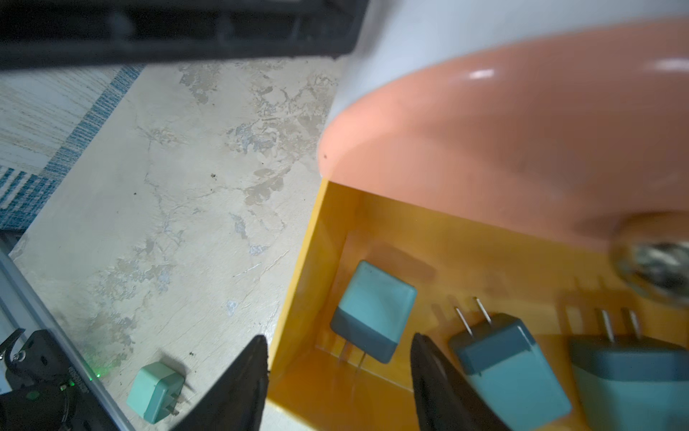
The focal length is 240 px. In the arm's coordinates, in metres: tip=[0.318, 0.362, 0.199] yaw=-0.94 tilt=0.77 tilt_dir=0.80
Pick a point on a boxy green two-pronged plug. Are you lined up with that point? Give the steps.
Boxy green two-pronged plug: at (156, 388)
Where the gripper would land if lowered straight down: (357, 330)
Error right in the image ≈ -0.238 m
Error up in the image ≈ -0.077 m
Image right, in the arm's axes = (cos(yaw), sin(yaw)) = (cos(-0.94), sin(-0.94)) = (0.590, -0.808)
Image up, in the arm's axes = (-sin(yaw), cos(yaw)) = (0.808, 0.590)
Move = error right × image right + error up × image up = -0.238 × (0.590, -0.808) + (-0.077) × (0.808, 0.590) = (-0.203, 0.147) m
Goal = tip + move = (0.318, 0.362) + (-0.203, 0.147) = (0.115, 0.509) m
Distance to move = √((-0.203)² + 0.147²) = 0.251 m
Lined up (within 0.02 m)? 0.251 ≥ 0.02, so no
